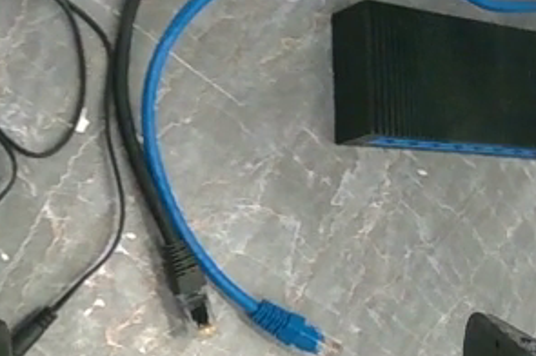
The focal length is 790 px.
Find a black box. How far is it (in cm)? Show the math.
Position in the image: (447, 80)
Opposite edges: (447, 150), (457, 16)
Size in pixels = √((457 - 447)² + (150 - 16)²) = 134 px
Real size ≈ 7.0 cm
Distance from the camera = focal length × real size / size in pixels = 790 × 7.0 / 134 = 41.3 cm
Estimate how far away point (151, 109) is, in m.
0.335
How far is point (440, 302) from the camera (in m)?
0.414
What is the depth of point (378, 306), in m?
0.395
